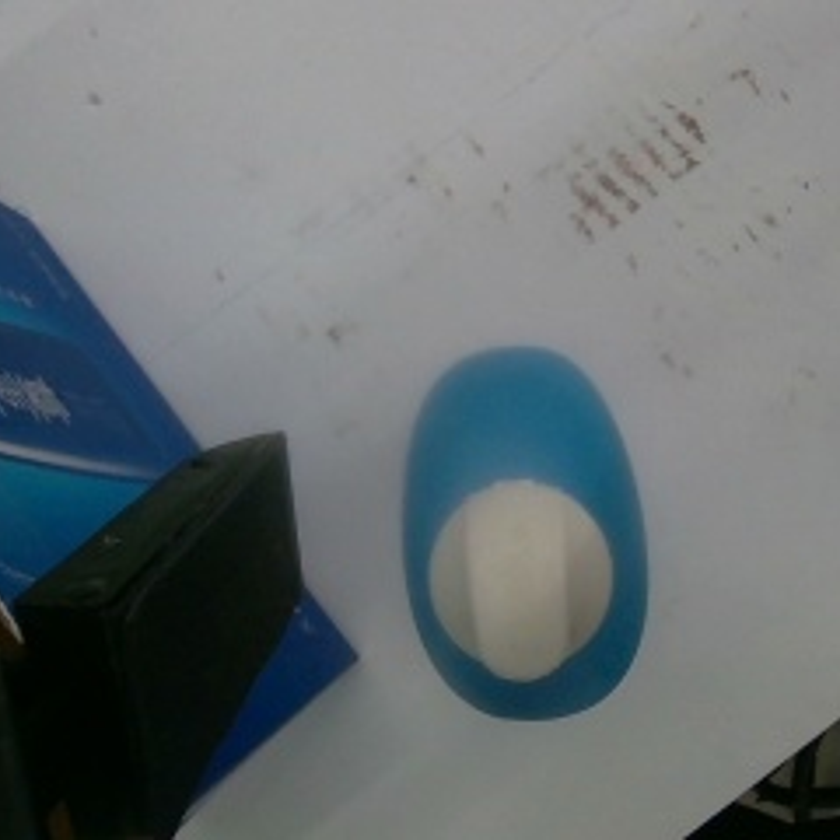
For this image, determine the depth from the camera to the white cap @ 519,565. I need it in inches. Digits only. 5.0
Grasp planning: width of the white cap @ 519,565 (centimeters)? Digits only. 3.2
